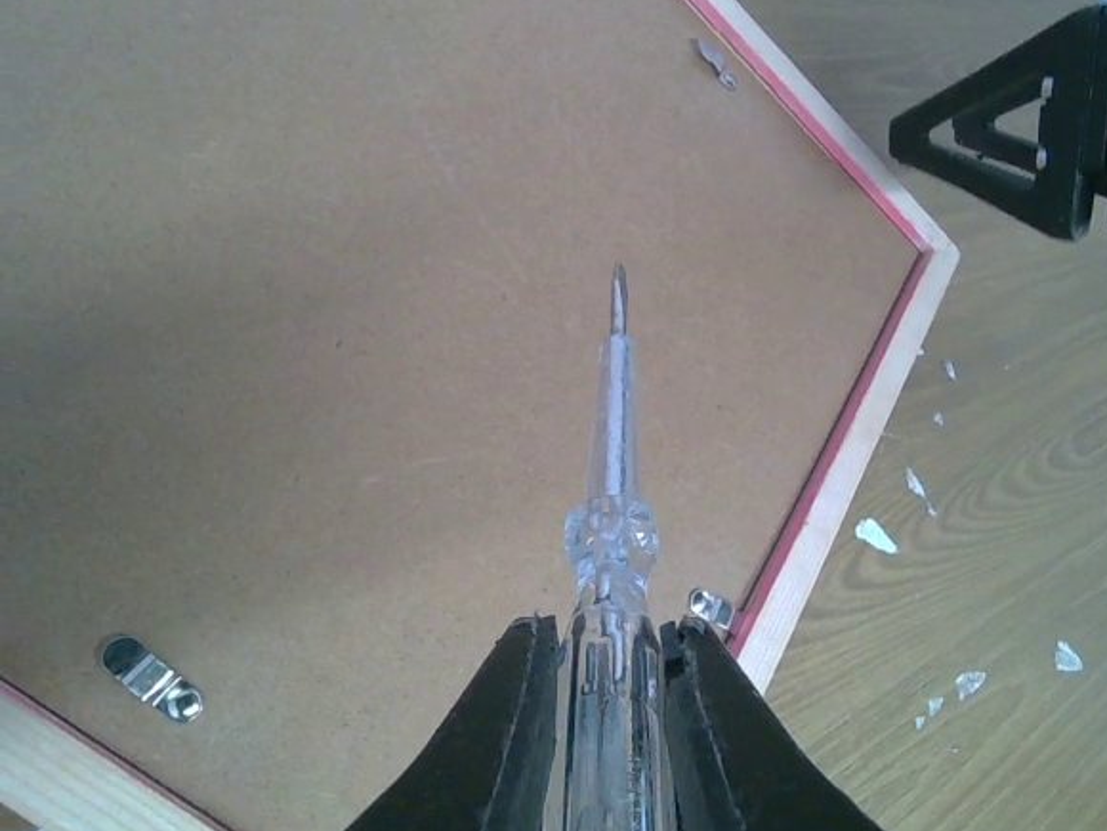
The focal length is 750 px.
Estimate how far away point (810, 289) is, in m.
0.306
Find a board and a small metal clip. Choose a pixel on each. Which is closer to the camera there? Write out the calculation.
Board: pixel (336, 180), depth ≈ 22.1 cm
Small metal clip: pixel (134, 665), depth ≈ 16.8 cm
Comparison: 16.8 < 22.1
Closer to the camera: small metal clip
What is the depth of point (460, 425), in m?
0.219
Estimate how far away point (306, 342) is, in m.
0.204
